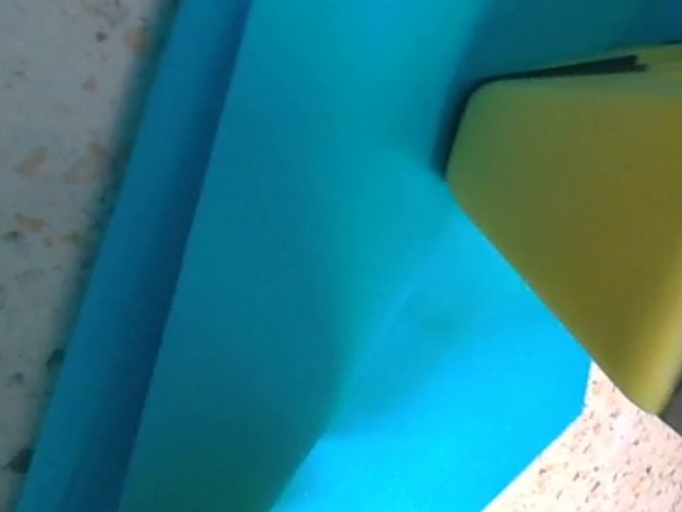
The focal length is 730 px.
Input: What's the z-distance of the spot at pixel (53, 79) from the camera? Tell me briefly.
Output: Depth: 6.7 centimeters.
Input: How far does the spot at pixel (81, 36) lie from the point of view of this shot? Tell me briefly.
Output: Depth: 6.7 centimeters.
Input: What's the spatial distance between the spot at pixel (157, 80) and the spot at pixel (202, 190)? Tell me briefly.
Output: Straight line: 1.3 centimeters.
Input: Hey, which is nearer the camera, the spot at pixel (75, 479) or the spot at pixel (319, 498)? Answer in a sentence.
Output: The spot at pixel (75, 479) is nearer.
